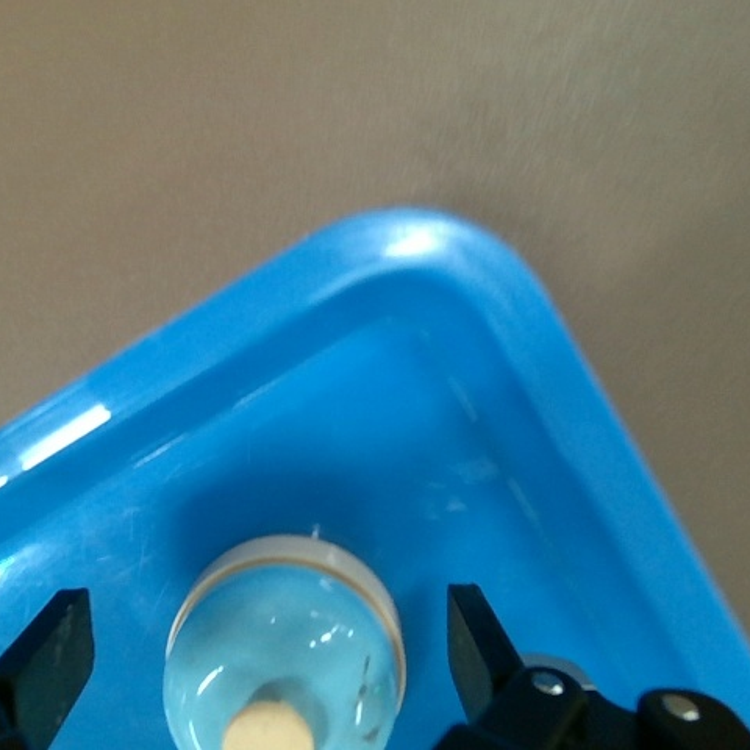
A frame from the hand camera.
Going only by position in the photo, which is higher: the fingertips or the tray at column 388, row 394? The tray at column 388, row 394
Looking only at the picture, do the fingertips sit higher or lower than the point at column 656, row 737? Higher
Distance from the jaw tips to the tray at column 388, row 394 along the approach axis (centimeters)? 0.8 cm
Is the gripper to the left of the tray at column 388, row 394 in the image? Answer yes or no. Yes
